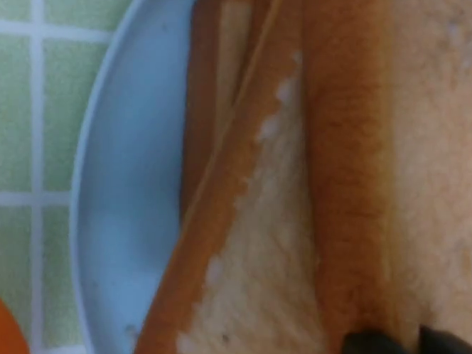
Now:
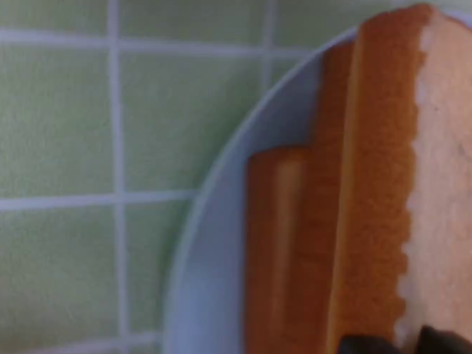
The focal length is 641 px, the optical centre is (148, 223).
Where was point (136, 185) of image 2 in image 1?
[58, 18]
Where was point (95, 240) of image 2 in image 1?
[5, 75]
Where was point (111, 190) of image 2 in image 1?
[27, 18]
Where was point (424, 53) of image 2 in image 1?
out of view
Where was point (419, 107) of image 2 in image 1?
out of view
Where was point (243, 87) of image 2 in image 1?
out of view
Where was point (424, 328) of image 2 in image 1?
on the gripper
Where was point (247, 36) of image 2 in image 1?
out of view
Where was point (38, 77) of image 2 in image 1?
out of view
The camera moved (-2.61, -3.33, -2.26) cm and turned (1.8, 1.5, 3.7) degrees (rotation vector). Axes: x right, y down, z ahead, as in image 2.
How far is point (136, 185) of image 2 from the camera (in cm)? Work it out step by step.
Same point in image 1: (58, 18)
Lens distortion: small
Without the rotation = (58, 18) rotated by (-1.8, -1.5, -3.7) degrees = (29, 46)
Disparity in y = 46 - 185 = -139 px
Pixels from centre = 46 - 223 = -177 px
Depth = (focal length · move down - pixels from centre · move ahead) / disparity = (641 · (-3.33) - (-177) · (-2.26)) / (-139) = (-2134.53 - 400.02) / (-139) = -2534.55 / (-139) = 18.2 cm
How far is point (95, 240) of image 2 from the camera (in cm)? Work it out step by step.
Same point in image 1: (5, 75)
Lens distortion: small
Without the rotation = (5, 75) rotated by (-1.8, -1.5, -3.7) degrees = (-20, 105)
Disparity in y = 105 - 240 = -135 px
Pixels from centre = 105 - 223 = -118 px
Depth = (focal length · move down - pixels from centre · move ahead) / disparity = (641 · (-3.33) - (-118) · (-2.26)) / (-135) = (-2134.53 - 266.68) / (-135) = -2401.21 / (-135) = 17.8 cm
